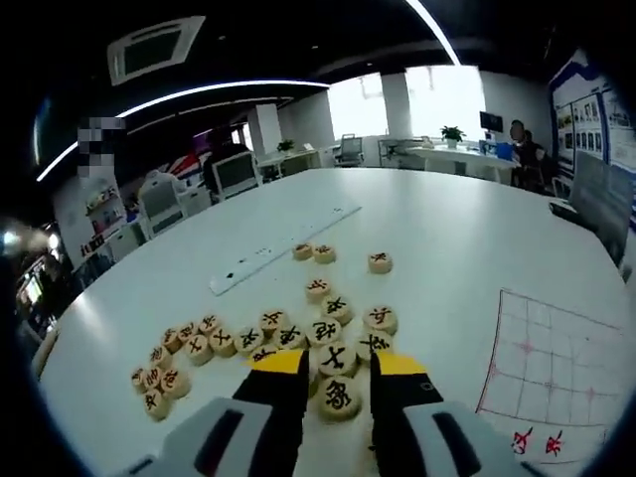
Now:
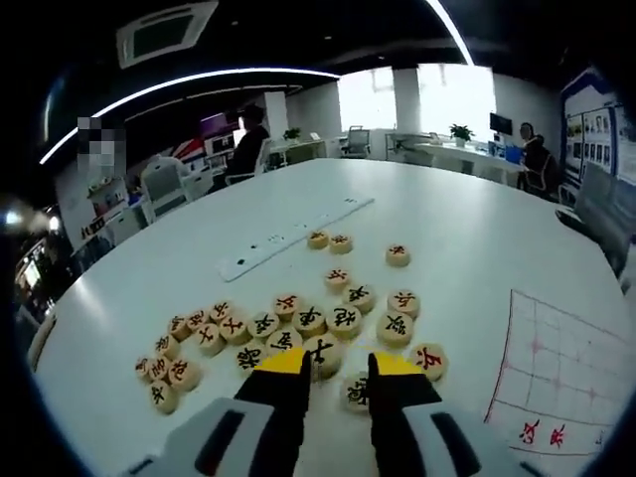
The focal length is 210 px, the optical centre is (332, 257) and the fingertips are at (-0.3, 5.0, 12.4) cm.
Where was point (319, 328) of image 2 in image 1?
[301, 343]
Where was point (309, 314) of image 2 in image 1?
[290, 333]
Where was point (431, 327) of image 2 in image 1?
[411, 336]
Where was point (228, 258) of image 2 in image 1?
[217, 273]
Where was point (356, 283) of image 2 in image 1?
[336, 293]
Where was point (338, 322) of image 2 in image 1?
[319, 336]
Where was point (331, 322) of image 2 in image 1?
[312, 337]
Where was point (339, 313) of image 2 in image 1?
[319, 327]
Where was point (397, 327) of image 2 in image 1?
[373, 338]
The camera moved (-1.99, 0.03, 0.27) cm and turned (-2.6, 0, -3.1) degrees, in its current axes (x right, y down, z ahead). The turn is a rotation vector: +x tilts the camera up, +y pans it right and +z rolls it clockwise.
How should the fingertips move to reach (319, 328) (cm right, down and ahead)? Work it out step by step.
In image 1: (301, 343)
Lens distortion: too large to triangulate
Depth by eye ≈ 15.4 cm
Right of the camera ≈ -1.0 cm
Down from the camera ≈ 5.4 cm
Offset = (right, down, depth) - fingertips = (-1.0, 5.4, 15.4) - (-0.3, 5.0, 12.4) = (-0.7, 0.4, 3.0) cm
Between the fingers? no
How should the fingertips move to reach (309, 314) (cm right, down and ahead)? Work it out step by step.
In image 1: (290, 333)
Lens distortion: too large to triangulate
Depth by eye ≈ 16.4 cm
Right of the camera = (x - centre x) * depth / focal length = (309 - 332) * 16.4 / 210 = -1.8 cm
Down from the camera = (y - centre y) * depth / focal length = (314 - 257) * 16.4 / 210 = 4.5 cm
Offset = (right, down, depth) - fingertips = (-1.8, 4.5, 16.4) - (-0.3, 5.0, 12.4) = (-1.5, -0.5, 4.0) cm
Between the fingers? no
